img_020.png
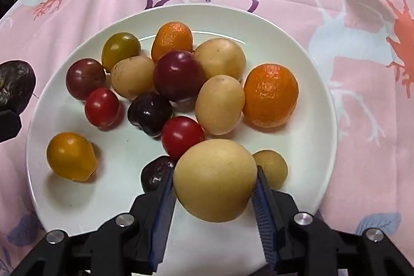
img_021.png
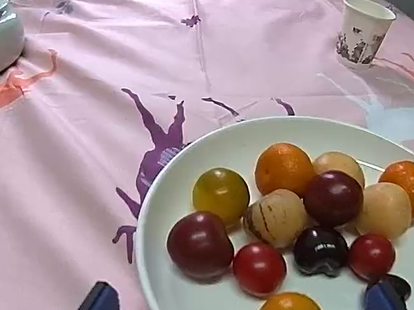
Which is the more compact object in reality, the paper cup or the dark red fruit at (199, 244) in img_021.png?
dark red fruit
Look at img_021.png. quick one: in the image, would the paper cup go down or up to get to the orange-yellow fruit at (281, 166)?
down
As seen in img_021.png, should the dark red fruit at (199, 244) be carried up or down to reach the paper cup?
up
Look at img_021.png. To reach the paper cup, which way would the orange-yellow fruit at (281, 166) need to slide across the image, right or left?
right
